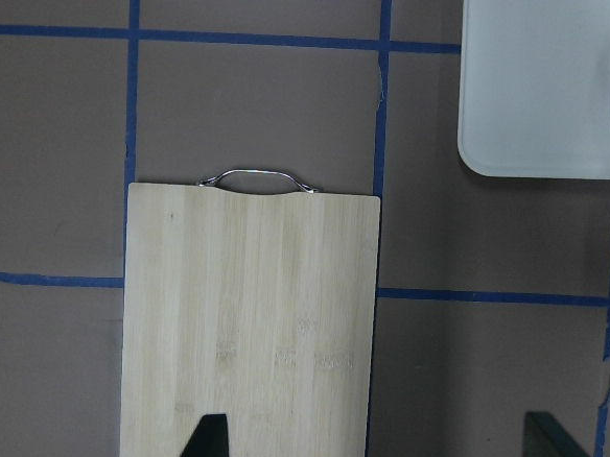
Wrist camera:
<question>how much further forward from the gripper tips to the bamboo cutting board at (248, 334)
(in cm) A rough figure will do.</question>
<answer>Roughly 31 cm.</answer>
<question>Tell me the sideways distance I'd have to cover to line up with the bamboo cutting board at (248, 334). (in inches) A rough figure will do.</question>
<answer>Should be 4 in left.</answer>
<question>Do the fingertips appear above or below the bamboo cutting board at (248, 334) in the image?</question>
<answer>The fingertips appear below the bamboo cutting board at (248, 334) in the image.</answer>
